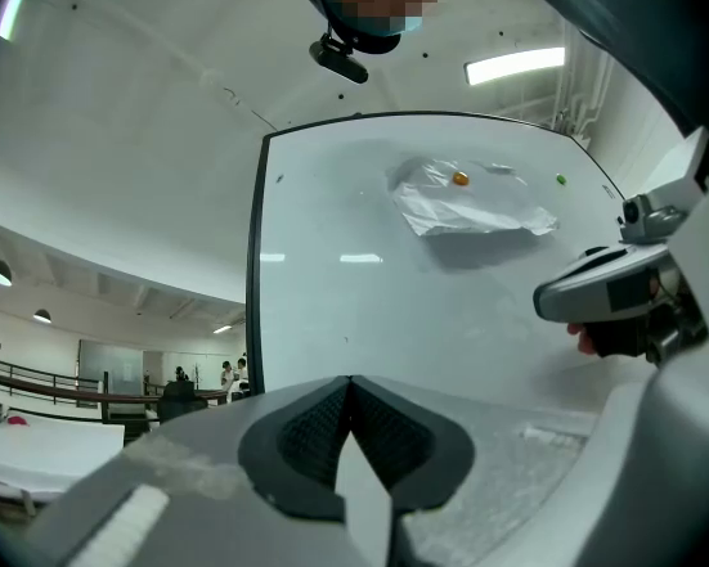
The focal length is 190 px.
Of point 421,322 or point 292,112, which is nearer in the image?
point 421,322

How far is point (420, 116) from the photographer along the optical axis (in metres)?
0.398

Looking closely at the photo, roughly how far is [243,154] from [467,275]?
2631 mm

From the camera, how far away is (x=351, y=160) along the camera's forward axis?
1.090 feet

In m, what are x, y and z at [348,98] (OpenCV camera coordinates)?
(-0.043, -2.009, 1.595)

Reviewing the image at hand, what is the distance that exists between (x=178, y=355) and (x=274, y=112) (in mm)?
4537

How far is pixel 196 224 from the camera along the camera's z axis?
6.655 feet

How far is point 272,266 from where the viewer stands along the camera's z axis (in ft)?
0.848

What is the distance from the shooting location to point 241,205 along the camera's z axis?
8.054 feet

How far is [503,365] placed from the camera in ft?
0.658

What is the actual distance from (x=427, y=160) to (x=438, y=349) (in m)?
0.324

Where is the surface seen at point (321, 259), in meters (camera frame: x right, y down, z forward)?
(-0.046, -0.033, 0.260)

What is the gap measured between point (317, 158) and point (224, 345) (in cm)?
405.4

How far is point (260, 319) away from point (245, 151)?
2516mm

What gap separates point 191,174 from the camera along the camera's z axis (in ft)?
5.755

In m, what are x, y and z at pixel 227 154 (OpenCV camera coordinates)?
(-1.492, -1.517, 1.744)

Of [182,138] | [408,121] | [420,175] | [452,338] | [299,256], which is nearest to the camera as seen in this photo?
[452,338]

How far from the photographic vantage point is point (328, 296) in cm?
24.1

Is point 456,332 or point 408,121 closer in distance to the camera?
point 456,332

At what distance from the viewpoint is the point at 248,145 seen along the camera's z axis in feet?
5.734

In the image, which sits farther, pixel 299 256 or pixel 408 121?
pixel 408 121

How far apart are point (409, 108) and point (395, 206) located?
2.536 m

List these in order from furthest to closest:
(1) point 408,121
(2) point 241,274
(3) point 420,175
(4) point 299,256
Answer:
(2) point 241,274 > (1) point 408,121 > (3) point 420,175 > (4) point 299,256
